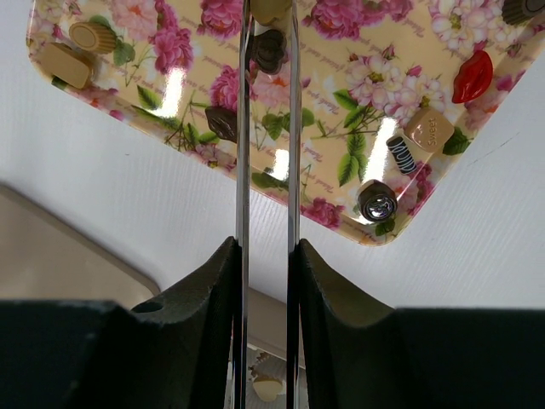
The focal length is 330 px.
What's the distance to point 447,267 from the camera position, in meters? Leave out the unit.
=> 0.274
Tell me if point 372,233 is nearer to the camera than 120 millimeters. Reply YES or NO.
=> NO
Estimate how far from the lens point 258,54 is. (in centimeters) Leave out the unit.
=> 20.9
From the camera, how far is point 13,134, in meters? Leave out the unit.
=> 0.265
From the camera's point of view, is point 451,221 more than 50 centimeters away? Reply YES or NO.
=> NO
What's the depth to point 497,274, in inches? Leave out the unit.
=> 10.7
